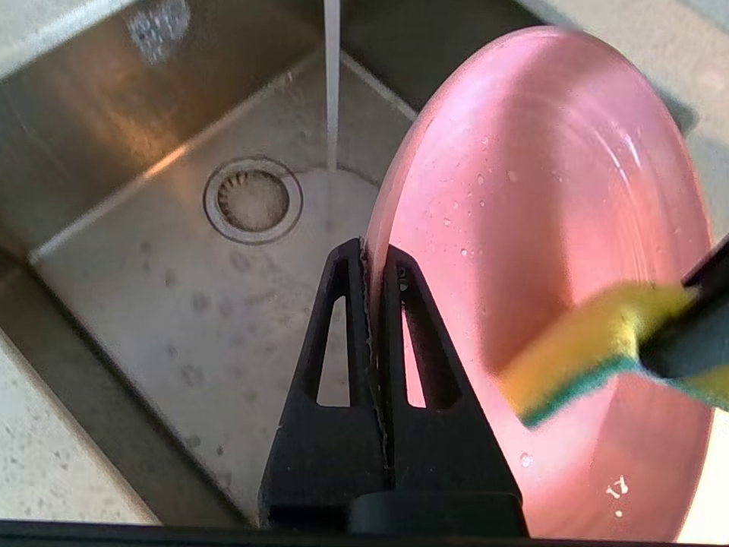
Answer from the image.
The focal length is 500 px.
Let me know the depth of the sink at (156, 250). 551 mm
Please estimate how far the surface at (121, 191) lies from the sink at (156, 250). 82 mm
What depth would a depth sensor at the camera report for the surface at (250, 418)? 492 mm
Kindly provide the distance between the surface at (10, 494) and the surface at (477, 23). 553 mm
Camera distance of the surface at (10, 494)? 252 mm
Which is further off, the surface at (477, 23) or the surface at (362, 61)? The surface at (362, 61)
